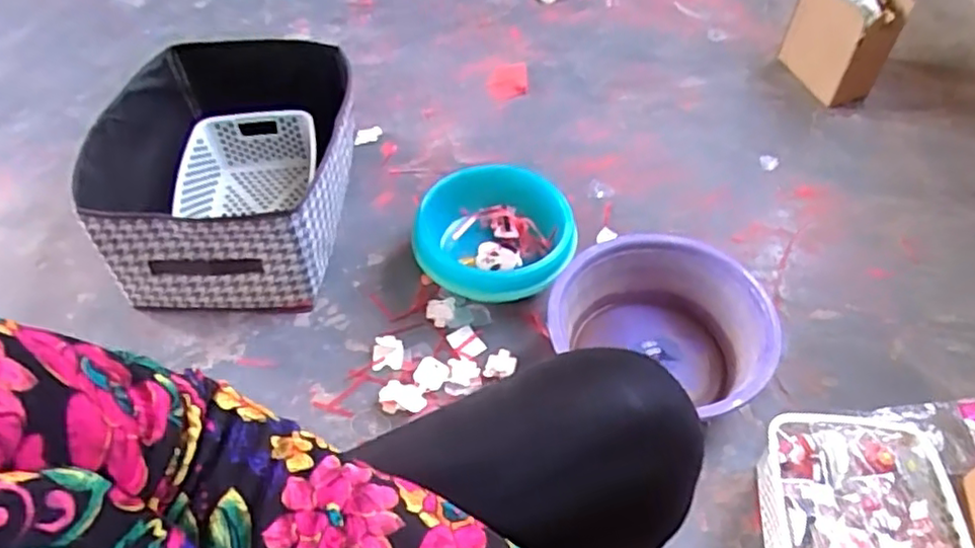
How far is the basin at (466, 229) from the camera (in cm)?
99.6
